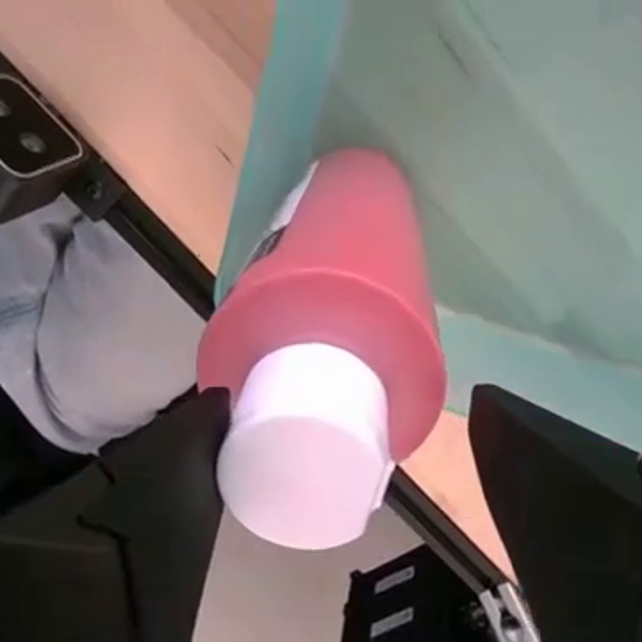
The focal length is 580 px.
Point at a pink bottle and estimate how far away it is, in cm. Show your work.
Pixel: (321, 353)
Endpoints: (199, 375), (435, 329)
Apparent span = √((435 - 199)² + (375 - 329)²) = 240 px
Actual span ≈ 4.7 cm
Distance = focal length · actual span / apparent span = 580 · 4.7 / 240 = 11.4 cm
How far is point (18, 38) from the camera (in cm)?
23.6
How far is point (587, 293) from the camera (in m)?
0.234
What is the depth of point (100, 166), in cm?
24.4
